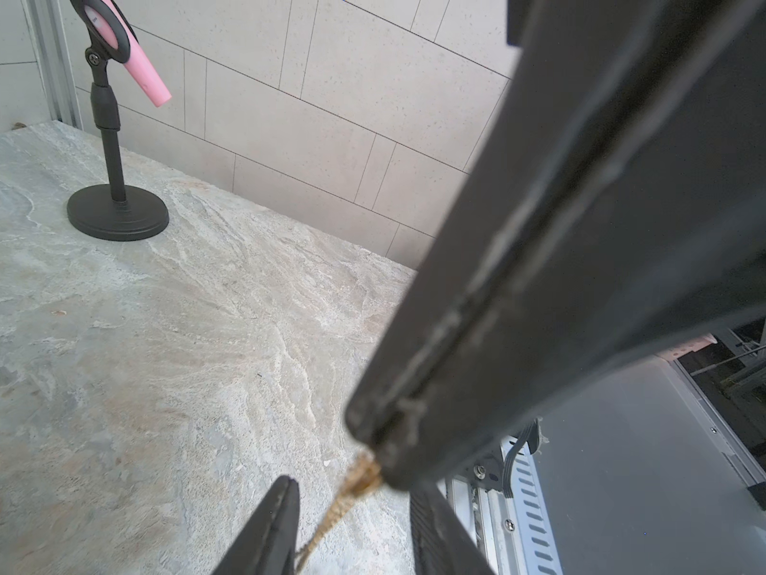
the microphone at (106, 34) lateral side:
left
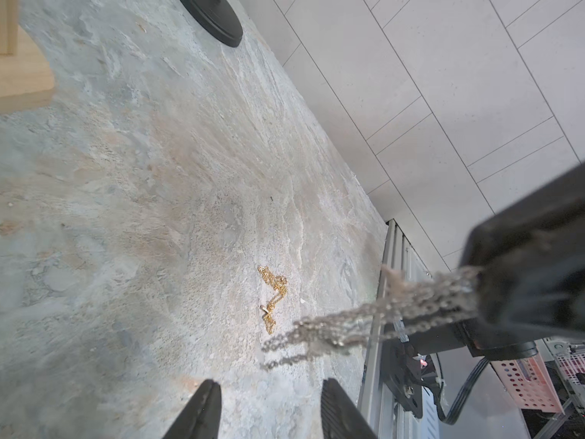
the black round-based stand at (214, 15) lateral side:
left
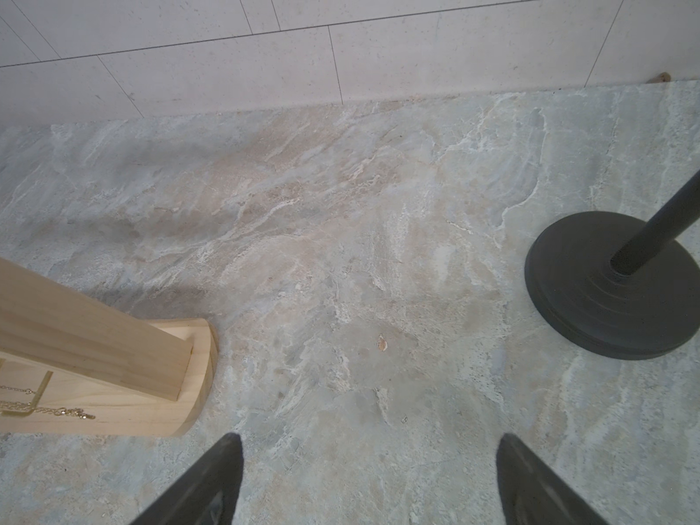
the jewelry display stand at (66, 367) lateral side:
left
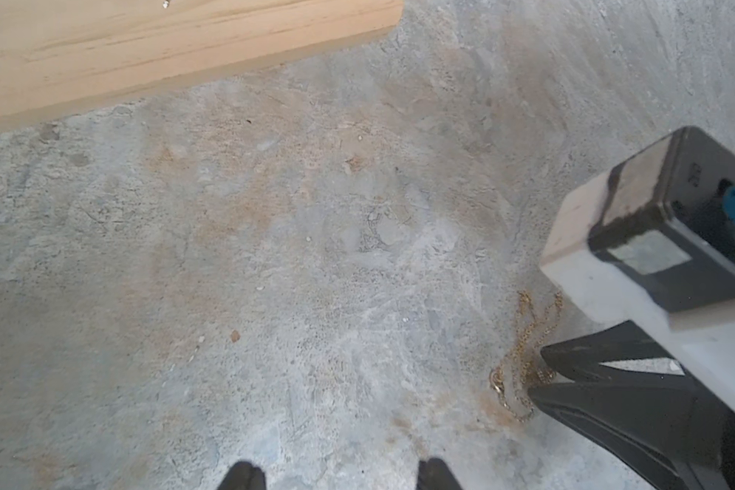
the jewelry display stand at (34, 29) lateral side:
left
